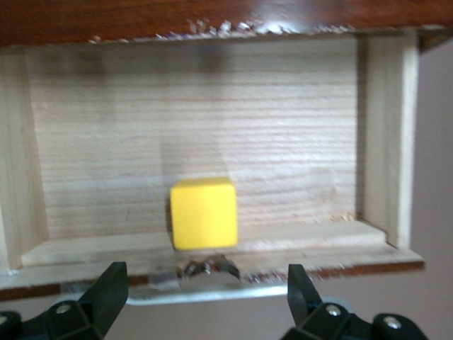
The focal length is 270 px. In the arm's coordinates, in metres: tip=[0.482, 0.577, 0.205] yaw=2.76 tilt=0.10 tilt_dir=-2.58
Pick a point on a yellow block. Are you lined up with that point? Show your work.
Yellow block: pixel (203, 202)
Going straight down, the gripper lands at: (210, 247)
Offset right in the image ≈ -0.003 m
Offset up in the image ≈ 0.035 m
Image right, in the arm's axes = (cos(yaw), sin(yaw)) = (cos(2.76), sin(2.76)) = (-0.928, 0.372)
Image up, in the arm's axes = (-sin(yaw), cos(yaw)) = (-0.372, -0.928)
Move = offset right · image right + offset up · image up = -0.003 · (-0.928, 0.372) + 0.035 · (-0.372, -0.928) = (-0.010, -0.034) m
Goal = tip + move = (0.482, 0.577) + (-0.010, -0.034) = (0.472, 0.543) m
Length of the move = √((-0.010)² + (-0.034)²) = 0.035 m
Lined up (within 0.02 m)? 0.035 ≥ 0.02, so no
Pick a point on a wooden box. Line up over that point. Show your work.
Wooden box: pixel (306, 120)
Going straight down, the gripper lands at: (210, 247)
Offset right in the image ≈ 0.091 m
Offset up in the image ≈ 0.102 m
Image right, in the arm's axes = (cos(yaw), sin(yaw)) = (cos(2.76), sin(2.76)) = (-0.928, 0.372)
Image up, in the arm's axes = (-sin(yaw), cos(yaw)) = (-0.372, -0.928)
Move = offset right · image right + offset up · image up = 0.091 · (-0.928, 0.372) + 0.102 · (-0.372, -0.928) = (-0.122, -0.061) m
Goal = tip + move = (0.482, 0.577) + (-0.122, -0.061) = (0.360, 0.516) m
Length of the move = √((-0.122)² + (-0.061)²) = 0.136 m
Lined up to begin with (within 0.02 m)? 0.136 ≥ 0.02, so no
